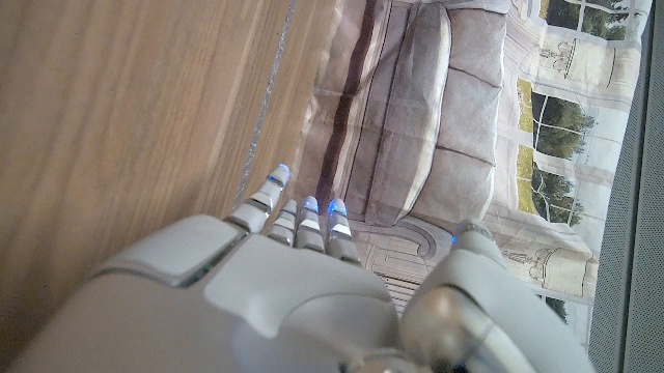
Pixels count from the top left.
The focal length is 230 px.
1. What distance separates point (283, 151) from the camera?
17.6 inches
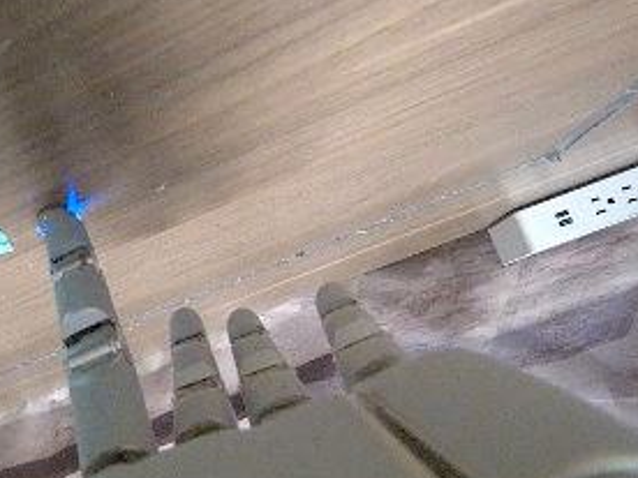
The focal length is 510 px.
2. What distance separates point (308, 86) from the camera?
6.5 inches
